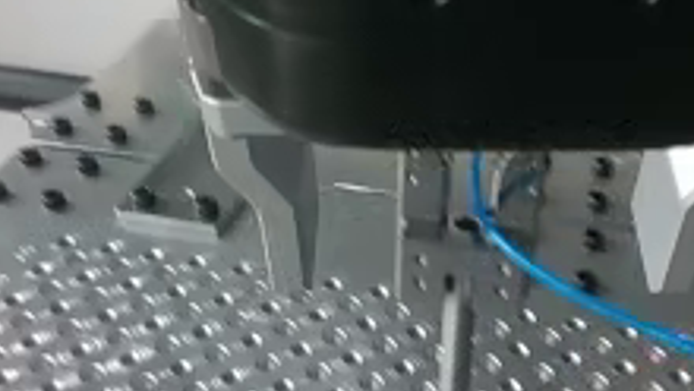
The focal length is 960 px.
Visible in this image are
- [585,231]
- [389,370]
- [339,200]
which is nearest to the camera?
[389,370]

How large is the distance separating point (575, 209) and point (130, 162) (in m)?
0.216

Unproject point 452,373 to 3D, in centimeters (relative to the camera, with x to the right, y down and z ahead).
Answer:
(2.7, 4.6, 24.6)

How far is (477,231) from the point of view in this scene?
219 mm

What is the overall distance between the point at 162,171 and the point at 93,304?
0.296 ft

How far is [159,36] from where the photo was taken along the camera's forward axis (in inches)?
23.34

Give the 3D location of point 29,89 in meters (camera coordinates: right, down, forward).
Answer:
(-0.195, -0.065, 0.608)

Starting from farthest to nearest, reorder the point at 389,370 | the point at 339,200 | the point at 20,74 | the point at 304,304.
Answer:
the point at 20,74, the point at 339,200, the point at 304,304, the point at 389,370

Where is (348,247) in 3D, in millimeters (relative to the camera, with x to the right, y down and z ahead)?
(1, 23, 415)

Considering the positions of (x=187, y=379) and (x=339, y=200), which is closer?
(x=187, y=379)

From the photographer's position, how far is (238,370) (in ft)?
1.172

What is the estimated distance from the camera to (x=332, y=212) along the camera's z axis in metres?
0.437

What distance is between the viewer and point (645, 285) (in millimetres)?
390

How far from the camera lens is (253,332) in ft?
1.223

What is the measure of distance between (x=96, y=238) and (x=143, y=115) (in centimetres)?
10.7

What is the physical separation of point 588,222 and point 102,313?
0.212m

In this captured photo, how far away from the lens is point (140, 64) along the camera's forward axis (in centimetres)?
56.2

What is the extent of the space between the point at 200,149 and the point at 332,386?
0.171 m

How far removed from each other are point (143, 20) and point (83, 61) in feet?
0.596

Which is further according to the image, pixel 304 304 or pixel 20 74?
pixel 20 74

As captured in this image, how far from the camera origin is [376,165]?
1.534 feet

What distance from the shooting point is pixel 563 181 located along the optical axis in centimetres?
45.3

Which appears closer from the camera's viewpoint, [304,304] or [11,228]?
[304,304]
